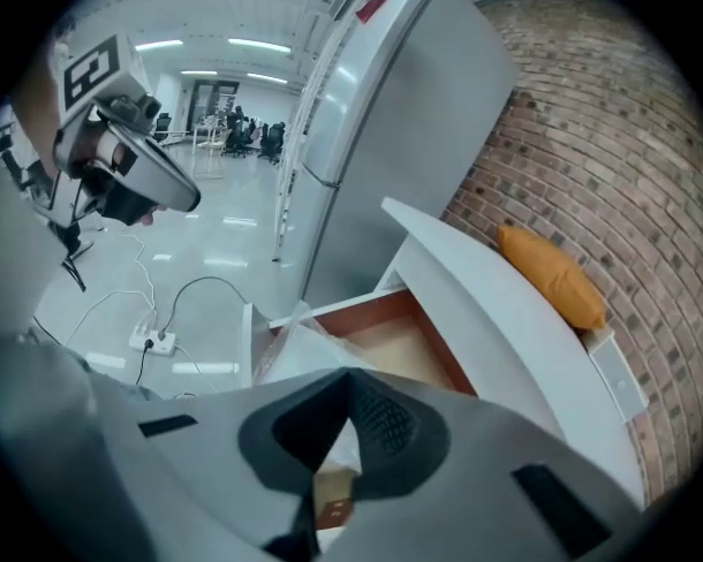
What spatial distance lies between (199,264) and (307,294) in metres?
0.943

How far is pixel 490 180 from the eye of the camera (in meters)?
0.545

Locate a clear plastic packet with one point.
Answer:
(304, 341)

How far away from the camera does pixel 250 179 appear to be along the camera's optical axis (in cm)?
245.1

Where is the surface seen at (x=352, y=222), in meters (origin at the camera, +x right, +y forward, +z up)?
(0.002, 0.578, 0.200)

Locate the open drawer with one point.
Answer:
(402,332)

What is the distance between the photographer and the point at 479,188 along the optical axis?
0.591 metres

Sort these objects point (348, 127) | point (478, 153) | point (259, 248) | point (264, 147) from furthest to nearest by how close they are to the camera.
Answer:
1. point (264, 147)
2. point (259, 248)
3. point (478, 153)
4. point (348, 127)

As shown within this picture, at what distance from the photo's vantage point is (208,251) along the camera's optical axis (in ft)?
3.652

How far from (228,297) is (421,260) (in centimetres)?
110.9

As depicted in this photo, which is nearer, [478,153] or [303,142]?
[478,153]

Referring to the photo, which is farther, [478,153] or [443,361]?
[478,153]

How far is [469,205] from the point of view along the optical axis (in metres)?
0.640

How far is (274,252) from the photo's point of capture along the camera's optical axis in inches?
46.74

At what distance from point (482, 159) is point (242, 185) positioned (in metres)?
2.872

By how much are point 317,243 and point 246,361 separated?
47.2cm

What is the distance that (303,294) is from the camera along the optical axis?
75.1 centimetres

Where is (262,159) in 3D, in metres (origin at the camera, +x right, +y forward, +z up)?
(-2.413, 3.840, 3.296)

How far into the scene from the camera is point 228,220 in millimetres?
1453
